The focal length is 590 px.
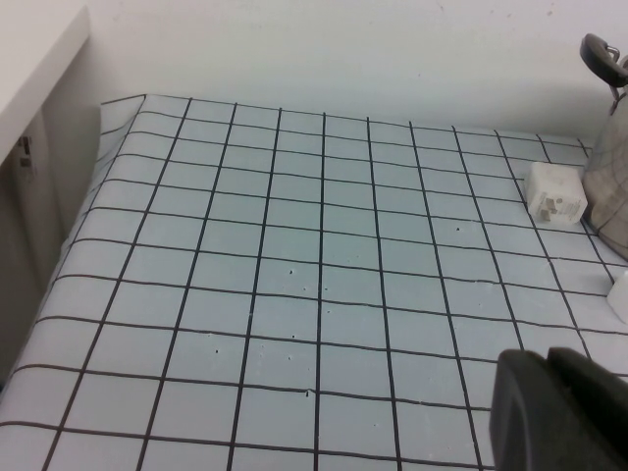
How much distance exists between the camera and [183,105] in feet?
2.186

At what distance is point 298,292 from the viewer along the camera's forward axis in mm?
454

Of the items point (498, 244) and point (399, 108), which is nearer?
point (498, 244)

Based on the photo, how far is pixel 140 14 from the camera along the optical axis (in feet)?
2.069

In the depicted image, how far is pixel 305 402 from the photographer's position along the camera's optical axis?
0.380 m

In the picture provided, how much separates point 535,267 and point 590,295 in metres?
0.048

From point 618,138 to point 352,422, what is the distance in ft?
1.174

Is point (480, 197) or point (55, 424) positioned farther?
point (480, 197)

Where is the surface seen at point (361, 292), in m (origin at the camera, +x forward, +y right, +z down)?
(0.462, 0.040, 0.039)

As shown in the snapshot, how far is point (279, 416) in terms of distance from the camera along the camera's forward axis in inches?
14.58

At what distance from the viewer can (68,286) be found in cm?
43.6

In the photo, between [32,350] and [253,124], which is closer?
[32,350]

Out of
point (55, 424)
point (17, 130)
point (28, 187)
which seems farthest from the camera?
point (28, 187)

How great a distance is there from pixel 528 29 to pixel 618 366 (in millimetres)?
383

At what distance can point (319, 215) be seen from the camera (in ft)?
1.752

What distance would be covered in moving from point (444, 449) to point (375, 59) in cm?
44.6

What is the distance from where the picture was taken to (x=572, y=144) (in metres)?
0.694

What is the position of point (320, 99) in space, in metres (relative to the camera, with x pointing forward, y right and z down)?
(0.693, 0.012, -0.168)

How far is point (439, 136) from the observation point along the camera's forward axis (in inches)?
26.40

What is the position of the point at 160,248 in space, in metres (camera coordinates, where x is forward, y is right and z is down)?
(0.477, -0.120, 0.004)

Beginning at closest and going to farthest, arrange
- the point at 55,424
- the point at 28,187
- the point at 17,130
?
1. the point at 55,424
2. the point at 17,130
3. the point at 28,187

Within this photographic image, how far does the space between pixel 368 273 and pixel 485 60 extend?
1.079ft

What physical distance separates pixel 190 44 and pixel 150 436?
448 millimetres
